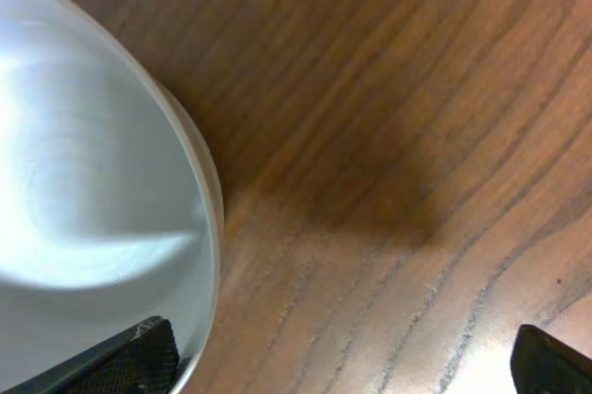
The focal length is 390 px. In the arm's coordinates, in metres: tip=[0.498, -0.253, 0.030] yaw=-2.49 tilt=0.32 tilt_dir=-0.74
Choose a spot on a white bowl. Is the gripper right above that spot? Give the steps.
White bowl: at (92, 210)
Where the gripper would land: (344, 302)
Error right in the picture ≈ -0.084 m
Error up in the picture ≈ 0.031 m
Picture right, in the arm's axes = (cos(yaw), sin(yaw)) = (cos(-2.49), sin(-2.49)) = (-0.795, -0.606)
Picture up, in the arm's axes = (-sin(yaw), cos(yaw)) = (0.606, -0.795)
Move = error right * picture right + error up * picture up = -0.084 * (-0.795, -0.606) + 0.031 * (0.606, -0.795) = (0.086, 0.026) m
New position = tip + move = (0.498, -0.253) + (0.086, 0.026) = (0.584, -0.227) m
Distance to move = sqrt(0.086^2 + 0.026^2) = 0.090 m
Lined up (within 0.02 m)? 0.090 >= 0.02, so no
